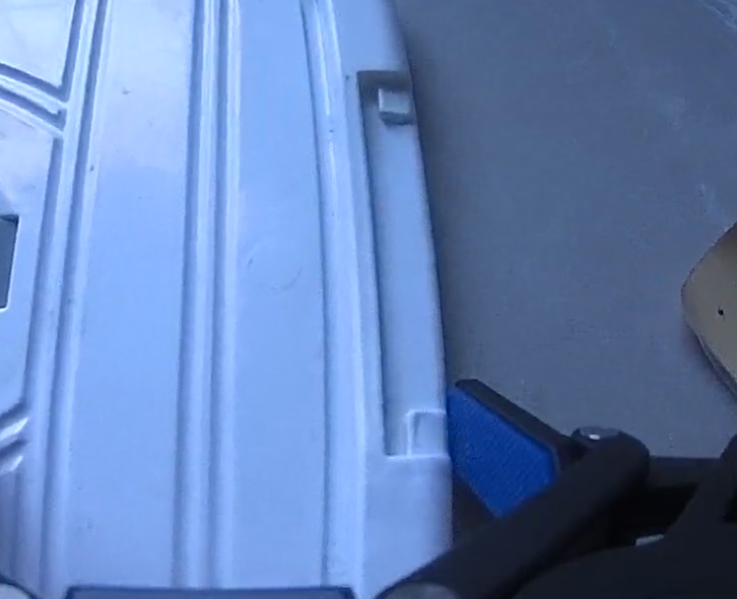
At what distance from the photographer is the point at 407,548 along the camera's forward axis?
0.455 feet

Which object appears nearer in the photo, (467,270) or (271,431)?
(271,431)

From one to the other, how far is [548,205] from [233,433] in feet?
0.351

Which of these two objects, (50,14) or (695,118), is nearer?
(50,14)

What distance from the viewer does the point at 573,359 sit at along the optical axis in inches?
7.21

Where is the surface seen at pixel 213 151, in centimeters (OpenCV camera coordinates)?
(-3.4, -3.3, 15.7)

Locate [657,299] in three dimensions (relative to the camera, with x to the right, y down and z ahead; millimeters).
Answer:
(80, 2, 192)

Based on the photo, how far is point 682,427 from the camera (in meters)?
0.180

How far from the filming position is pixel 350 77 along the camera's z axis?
162mm

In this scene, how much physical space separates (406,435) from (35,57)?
12.7cm

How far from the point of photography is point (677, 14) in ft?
0.759

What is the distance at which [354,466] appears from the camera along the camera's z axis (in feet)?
0.480

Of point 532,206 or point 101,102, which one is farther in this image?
point 532,206

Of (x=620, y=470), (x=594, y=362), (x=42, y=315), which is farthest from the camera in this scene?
(x=594, y=362)

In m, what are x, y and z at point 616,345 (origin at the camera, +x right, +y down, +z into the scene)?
(0.066, 0.013, 0.186)

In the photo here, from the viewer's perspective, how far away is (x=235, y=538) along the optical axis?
0.139 metres

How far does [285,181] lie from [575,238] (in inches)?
3.35

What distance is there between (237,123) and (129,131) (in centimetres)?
2.5

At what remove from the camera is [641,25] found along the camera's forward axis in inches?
8.96

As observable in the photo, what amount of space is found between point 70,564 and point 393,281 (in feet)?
0.291

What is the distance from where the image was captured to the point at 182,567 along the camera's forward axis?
0.132 m

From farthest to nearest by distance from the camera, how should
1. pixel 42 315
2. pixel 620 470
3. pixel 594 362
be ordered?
pixel 594 362 → pixel 42 315 → pixel 620 470

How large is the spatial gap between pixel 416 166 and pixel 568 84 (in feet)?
0.250
